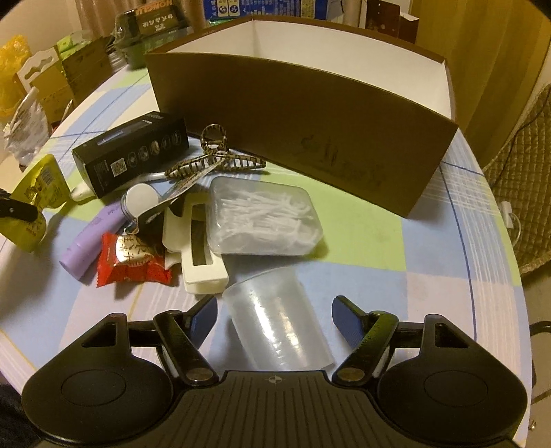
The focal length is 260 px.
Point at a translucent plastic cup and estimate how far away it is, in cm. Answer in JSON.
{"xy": [276, 324], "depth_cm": 15.9}
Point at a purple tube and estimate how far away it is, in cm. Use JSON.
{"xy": [85, 249], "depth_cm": 19.0}
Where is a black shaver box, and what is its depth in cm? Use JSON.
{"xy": [142, 145], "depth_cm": 23.7}
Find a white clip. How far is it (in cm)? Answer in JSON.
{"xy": [203, 279], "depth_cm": 17.2}
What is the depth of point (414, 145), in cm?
17.1
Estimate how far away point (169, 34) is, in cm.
45.0
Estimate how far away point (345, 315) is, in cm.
11.7
